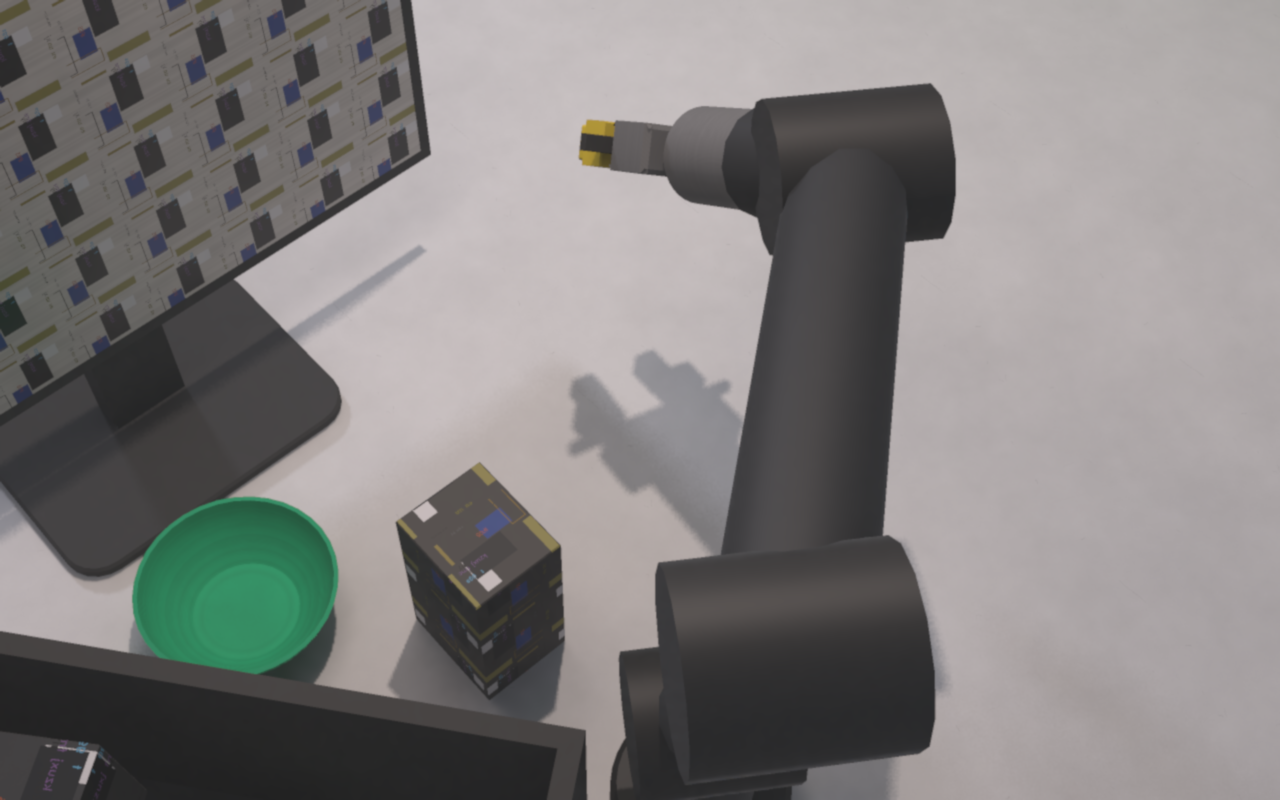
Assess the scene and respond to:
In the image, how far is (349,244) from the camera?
1.241 m

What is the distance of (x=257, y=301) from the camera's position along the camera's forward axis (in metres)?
1.209

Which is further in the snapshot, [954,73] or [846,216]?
[954,73]

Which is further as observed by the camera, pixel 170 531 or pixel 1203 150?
pixel 1203 150

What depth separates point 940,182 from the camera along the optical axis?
2.707 ft

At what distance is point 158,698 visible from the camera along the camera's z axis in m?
0.878

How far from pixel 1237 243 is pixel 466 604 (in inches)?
27.34

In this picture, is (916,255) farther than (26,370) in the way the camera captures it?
Yes

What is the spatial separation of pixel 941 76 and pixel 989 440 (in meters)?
0.361

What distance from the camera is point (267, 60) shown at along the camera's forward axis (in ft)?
3.238

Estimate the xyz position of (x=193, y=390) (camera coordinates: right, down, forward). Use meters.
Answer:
(-0.318, -0.007, 1.151)

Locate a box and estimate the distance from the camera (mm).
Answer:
(484, 579), 937 mm

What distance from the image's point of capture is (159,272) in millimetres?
1041

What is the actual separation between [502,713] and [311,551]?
0.167 meters

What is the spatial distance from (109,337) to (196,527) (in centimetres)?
13.6

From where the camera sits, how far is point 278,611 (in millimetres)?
1062

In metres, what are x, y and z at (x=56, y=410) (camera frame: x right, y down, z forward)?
(-0.412, 0.007, 1.139)

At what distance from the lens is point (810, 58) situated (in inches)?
53.65
